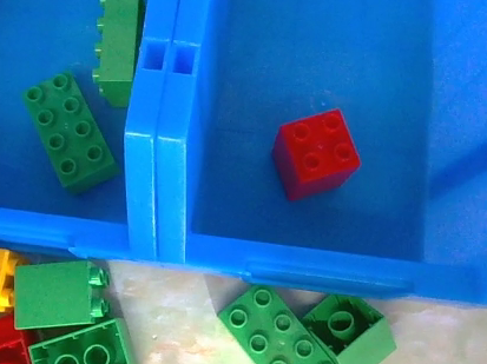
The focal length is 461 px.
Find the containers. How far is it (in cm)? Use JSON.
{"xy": [157, 123], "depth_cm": 15.9}
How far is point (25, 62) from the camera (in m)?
0.287
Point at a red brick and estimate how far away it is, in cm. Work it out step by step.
Position in the image: (316, 154)
Endpoints: (276, 166), (352, 141)
Size in pixels = sqrt((352 - 276)^2 + (166 - 141)^2) = 80 px
True size: about 4.2 cm
Distance from the camera = focal length * true size / size in pixels = 461 * 4.2 / 80 = 24.2 cm
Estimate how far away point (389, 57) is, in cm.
27.8
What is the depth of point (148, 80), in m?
0.162
